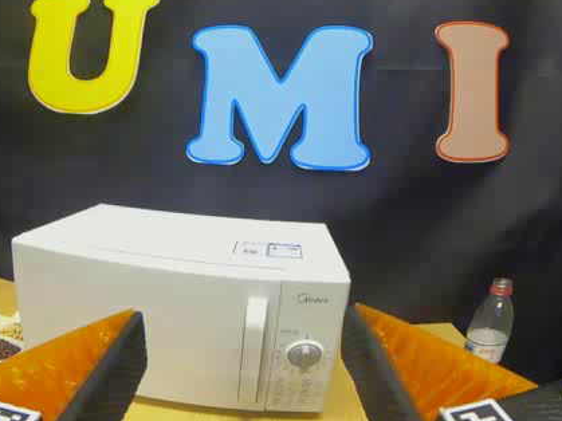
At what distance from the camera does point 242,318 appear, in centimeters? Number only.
46.6
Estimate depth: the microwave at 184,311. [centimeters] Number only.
46.7
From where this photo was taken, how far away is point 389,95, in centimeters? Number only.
74.6
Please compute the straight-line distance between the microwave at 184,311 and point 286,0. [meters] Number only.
0.653
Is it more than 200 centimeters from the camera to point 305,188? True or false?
False
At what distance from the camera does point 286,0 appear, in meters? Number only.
0.739
